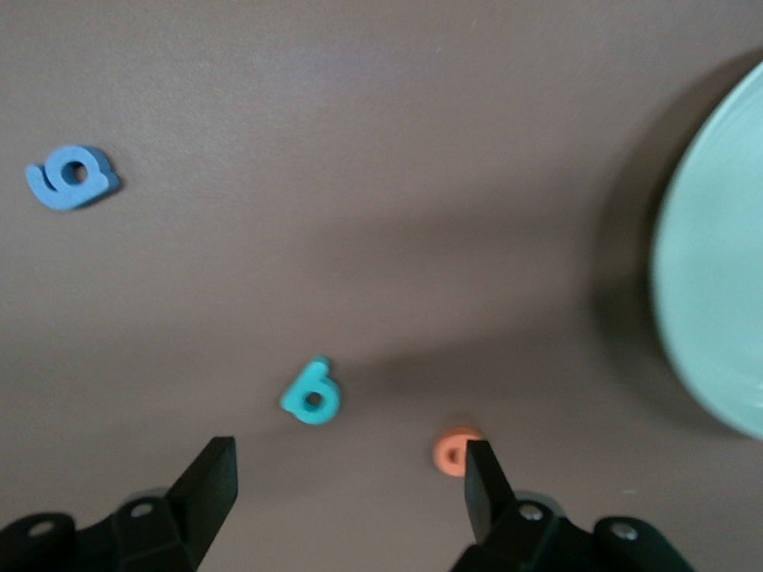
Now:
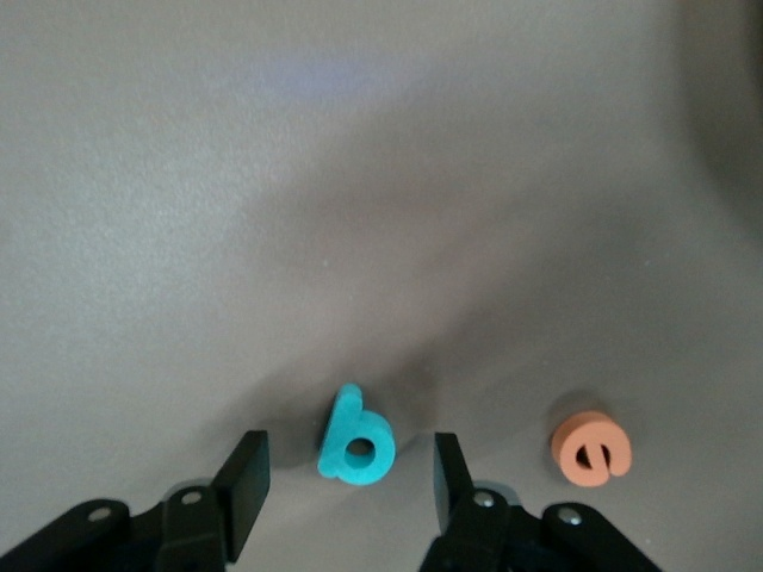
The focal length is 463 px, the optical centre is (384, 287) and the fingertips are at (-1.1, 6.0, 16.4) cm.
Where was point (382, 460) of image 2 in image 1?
[327, 412]
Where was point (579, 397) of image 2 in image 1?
[464, 415]
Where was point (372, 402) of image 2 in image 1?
[334, 372]
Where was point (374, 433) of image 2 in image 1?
[328, 393]
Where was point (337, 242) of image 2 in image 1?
[347, 264]
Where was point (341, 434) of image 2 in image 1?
[304, 386]
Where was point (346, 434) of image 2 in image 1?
[308, 387]
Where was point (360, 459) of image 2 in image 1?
[311, 406]
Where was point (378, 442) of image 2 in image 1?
[328, 399]
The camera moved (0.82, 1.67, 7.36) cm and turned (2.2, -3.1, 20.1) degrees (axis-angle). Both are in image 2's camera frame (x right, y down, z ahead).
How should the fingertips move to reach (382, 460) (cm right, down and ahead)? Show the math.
Same point in image 1: (327, 412)
Lens distortion: small
With the camera's turn undone = (327, 412) rotated by (-2.2, 3.1, -20.1) degrees = (401, 438)
Disparity in y = 438 − 460 = -22 px
Pixels from centre = 438 − 287 = 151 px
Depth = (focal length × move down − pixels from centre × move ahead) / disparity = (463 × 1.67 − 151 × 7.36) / (-22) = (773.21 − 1111.36) / (-22) = -338.15 / (-22) = 15.4 cm
Right of the camera = (x − centre x) × depth / focal length = (382 − 384) × 15.4 / 463 = -0.1 cm
Down from the camera = (y − centre y) × depth / focal length = (460 − 287) × 15.4 / 463 = 5.8 cm
From the fingertips = (right, down, depth) − fingertips = (-0.1, 5.8, 15.4) − (-1.1, 6.0, 16.4) = (1.0, -0.2, -1.0) cm
Between the fingers? yes
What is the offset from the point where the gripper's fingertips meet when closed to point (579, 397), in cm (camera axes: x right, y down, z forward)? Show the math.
Same point in image 1: (464, 415)
Lens distortion: small
With the camera's turn undone = (464, 415) rotated by (-2.2, 3.1, -20.1) degrees = (534, 395)
Disparity in x = 534 − 579 = -45 px
Pixels from centre = 534 − 384 = 150 px
Depth = (focal length × move right − pixels from centre × move ahead) / disparity = (463 × 0.82 − 150 × 7.36) / (-45) = (379.66 − 1104) / (-45) = -724.34 / (-45) = 16.1 cm
Right of the camera = (x − centre x) × depth / focal length = (579 − 384) × 16.1 / 463 = 6.8 cm
Down from the camera = (y − centre y) × depth / focal length = (397 − 287) × 16.1 / 463 = 3.8 cm
From the fingertips = (right, down, depth) − fingertips = (6.8, 3.8, 16.1) − (-1.1, 6.0, 16.4) = (7.9, -2.2, -0.3) cm
Between the fingers? no
